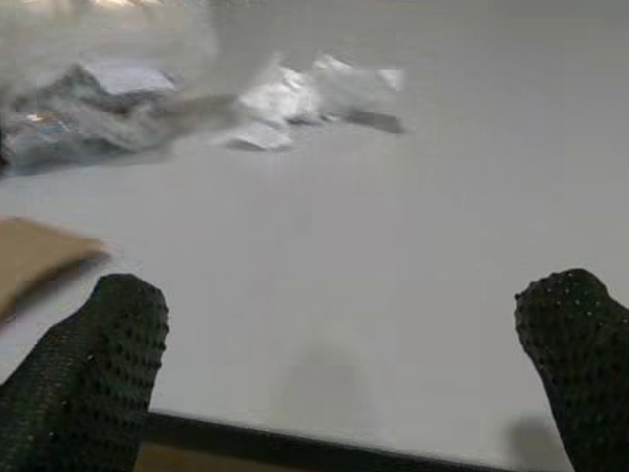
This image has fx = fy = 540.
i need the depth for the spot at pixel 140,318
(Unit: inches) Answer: about 3.3 inches
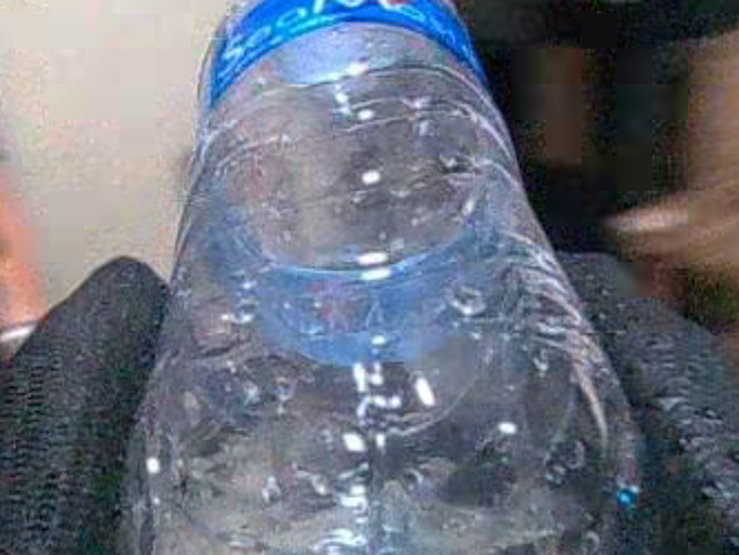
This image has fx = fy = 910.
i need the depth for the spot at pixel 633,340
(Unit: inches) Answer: about 3.1 inches
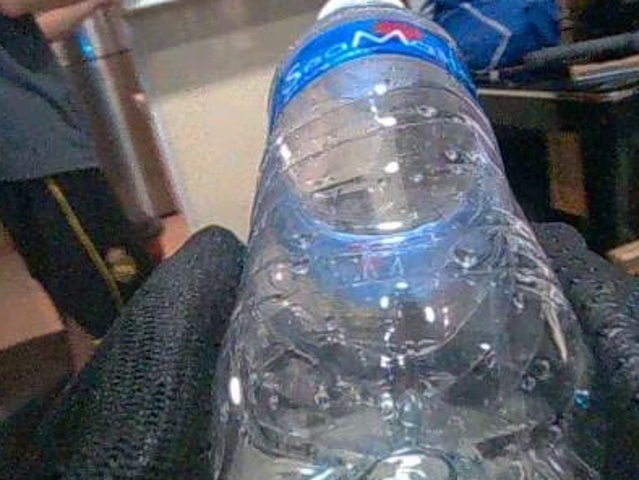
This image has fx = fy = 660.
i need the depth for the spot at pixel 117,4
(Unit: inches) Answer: about 46.2 inches
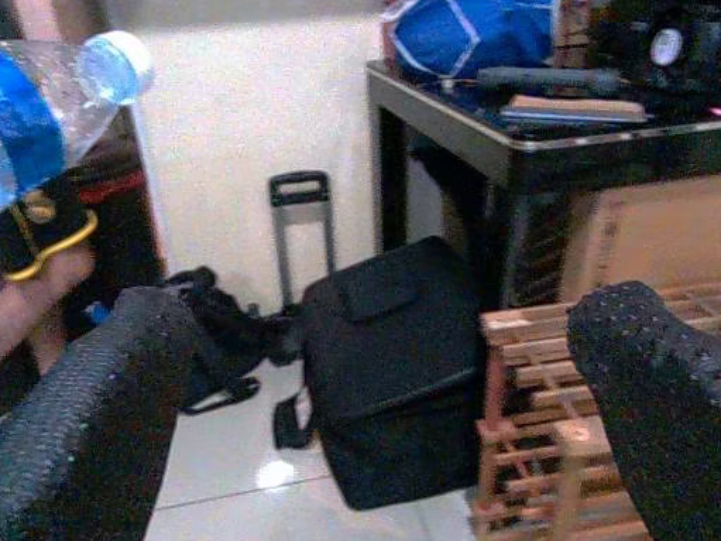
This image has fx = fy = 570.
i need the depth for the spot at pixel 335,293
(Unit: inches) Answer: about 45.4 inches
